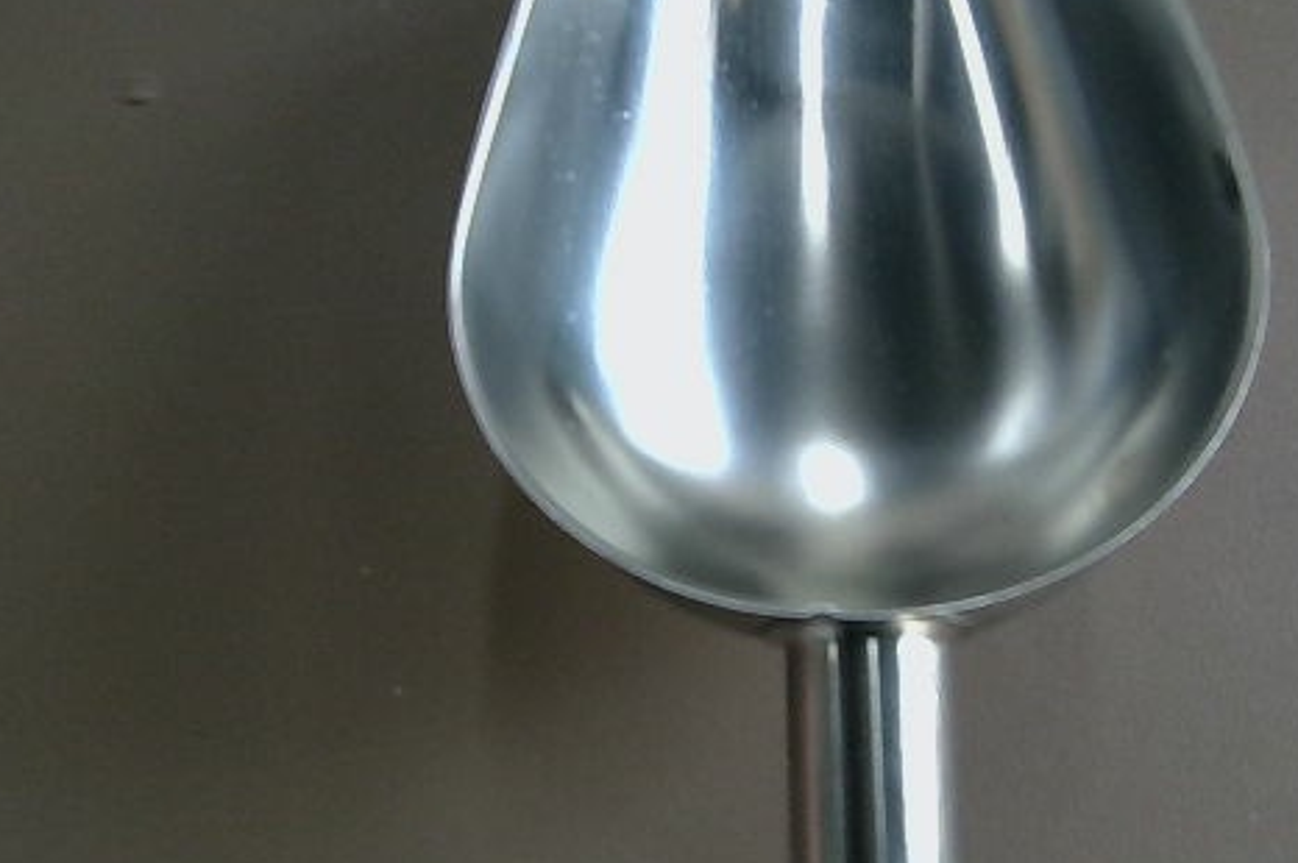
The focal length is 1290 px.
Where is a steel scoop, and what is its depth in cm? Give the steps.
Position in the image: (859, 271)
Edges: (486, 431), (1224, 431)
Size in the image = 1224 - 486 = 738 px
Real size ~ 8.3 cm
Depth = focal length * real size / size in the image = 1290 * 8.3 / 738 = 14.5 cm
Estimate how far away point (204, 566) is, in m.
0.216
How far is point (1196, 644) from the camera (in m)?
0.208
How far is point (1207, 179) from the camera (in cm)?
15.9
